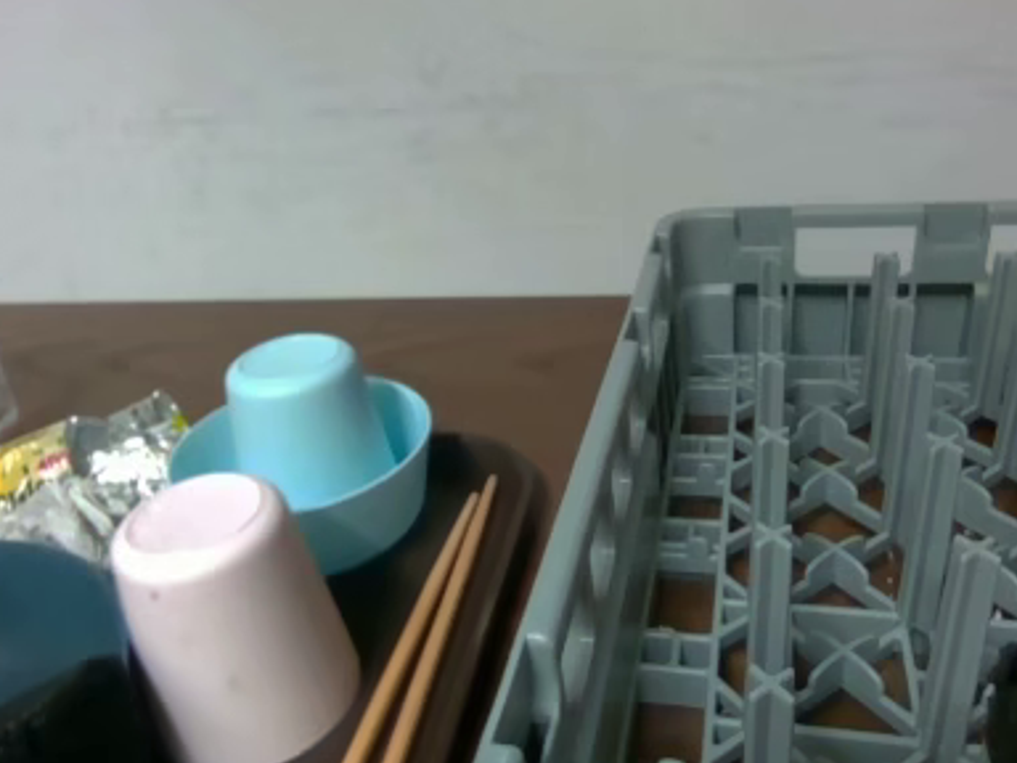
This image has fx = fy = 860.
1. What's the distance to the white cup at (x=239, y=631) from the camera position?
I'd estimate 26.6 centimeters.
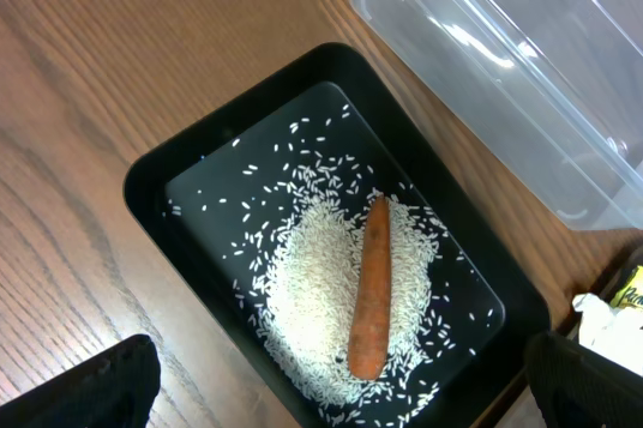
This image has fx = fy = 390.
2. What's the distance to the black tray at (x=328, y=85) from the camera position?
I'd estimate 30.6 centimeters.
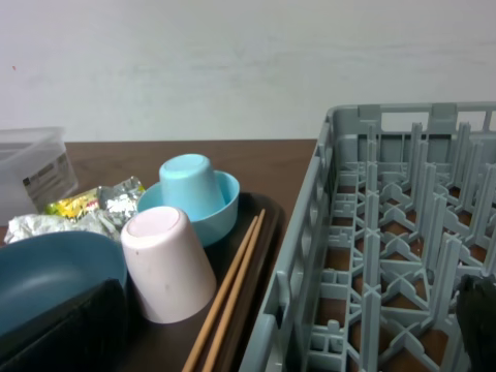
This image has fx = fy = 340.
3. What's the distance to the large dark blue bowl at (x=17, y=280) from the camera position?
I'd estimate 33.3 centimeters.
